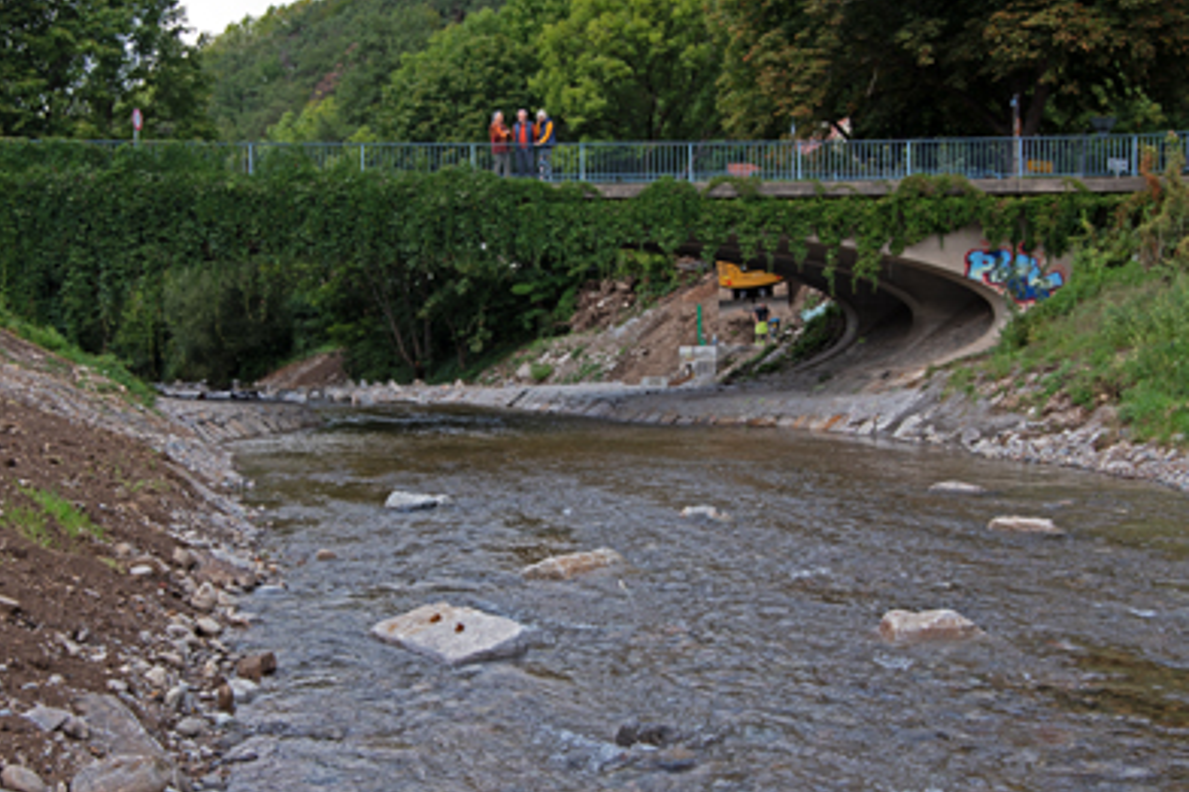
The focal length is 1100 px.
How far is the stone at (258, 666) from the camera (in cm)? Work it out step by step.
Opposite edges: (235, 666), (277, 666)
True size ≈ 28.8 cm
Size in pixels = 277 - 235 = 42 px
Distance = focal length · true size / size in pixels = 1100 · 28.8 / 42 = 754.3 cm
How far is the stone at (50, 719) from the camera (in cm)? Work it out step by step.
Opposite edges: (22, 714), (64, 724)
True size ≈ 21.5 cm
Size in pixels = √((64 - 22)² + (724 - 714)²) = 43 px
Distance = focal length · true size / size in pixels = 1100 · 21.5 / 43 = 550.0 cm
